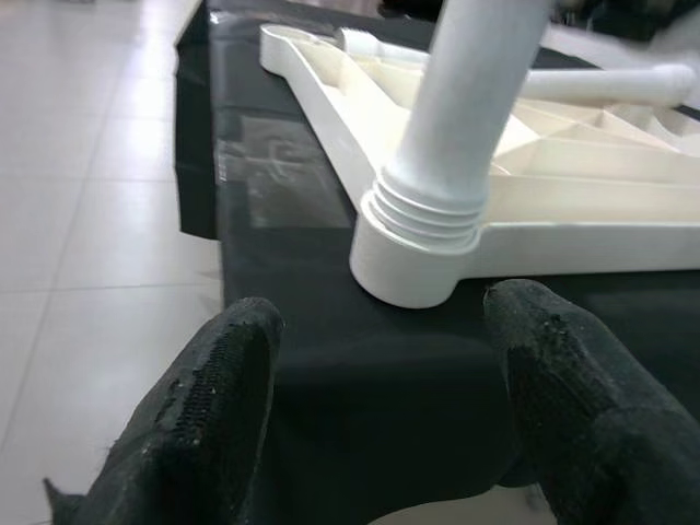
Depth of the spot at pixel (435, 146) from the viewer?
0.172 m

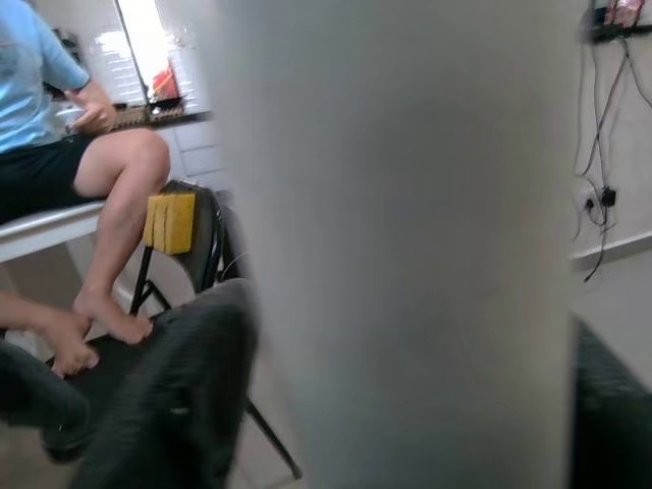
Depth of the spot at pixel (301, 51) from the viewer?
0.055 m

